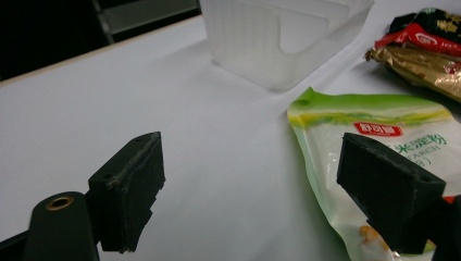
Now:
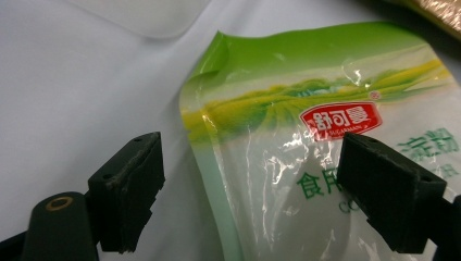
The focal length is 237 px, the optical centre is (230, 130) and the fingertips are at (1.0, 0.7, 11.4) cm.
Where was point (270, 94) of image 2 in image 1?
[335, 114]
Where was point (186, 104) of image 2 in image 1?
[290, 113]
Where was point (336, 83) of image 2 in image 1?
[376, 116]
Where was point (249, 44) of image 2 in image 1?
[326, 95]
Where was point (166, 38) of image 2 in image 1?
[281, 89]
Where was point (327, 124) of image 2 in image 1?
[368, 129]
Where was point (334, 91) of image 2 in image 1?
[374, 119]
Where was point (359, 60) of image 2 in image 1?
[393, 108]
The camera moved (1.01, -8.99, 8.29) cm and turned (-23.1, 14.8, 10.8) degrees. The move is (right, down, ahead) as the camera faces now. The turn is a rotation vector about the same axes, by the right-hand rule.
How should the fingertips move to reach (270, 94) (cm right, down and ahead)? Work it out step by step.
Match in image 1: (335, 114)
Lens distortion: small
Without the rotation = (335, 114) rotated by (23.1, -14.8, -10.8) degrees = (262, -1)
Disparity in y = -1 - 94 = -95 px
Pixels from centre = -1 - 130 = -131 px
Depth = (focal length * move down - pixels from centre * move ahead) / disparity = (237 * (-8.99) - (-131) * 8.29) / (-95) = (-2130.63 - (-1085.99)) / (-95) = -1044.64 / (-95) = 11.0 cm
Right of the camera = (x - centre x) * depth / focal length = (270 - 230) * 11.0 / 237 = 1.9 cm
Down from the camera = (y - centre y) * depth / focal length = (94 - 130) * 11.0 / 237 = -1.7 cm
From the fingertips = (right, down, depth) - fingertips = (1.9, -1.7, 11.0) - (1.0, 0.7, 11.4) = (0.9, -2.4, -0.4) cm
Between the fingers? no
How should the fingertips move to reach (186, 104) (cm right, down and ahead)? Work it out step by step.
Match in image 1: (290, 113)
Lens distortion: small
Without the rotation = (290, 113) rotated by (23.1, -14.8, -10.8) degrees = (216, 4)
Disparity in y = 4 - 104 = -100 px
Pixels from centre = 4 - 130 = -126 px
Depth = (focal length * move down - pixels from centre * move ahead) / disparity = (237 * (-8.99) - (-126) * 8.29) / (-100) = (-2130.63 - (-1044.54)) / (-100) = -1086.09 / (-100) = 10.9 cm
Right of the camera = (x - centre x) * depth / focal length = (186 - 230) * 10.9 / 237 = -2.0 cm
Down from the camera = (y - centre y) * depth / focal length = (104 - 130) * 10.9 / 237 = -1.2 cm
From the fingertips = (right, down, depth) - fingertips = (-2.0, -1.2, 10.9) - (1.0, 0.7, 11.4) = (-3.0, -1.9, -0.5) cm
Between the fingers? no
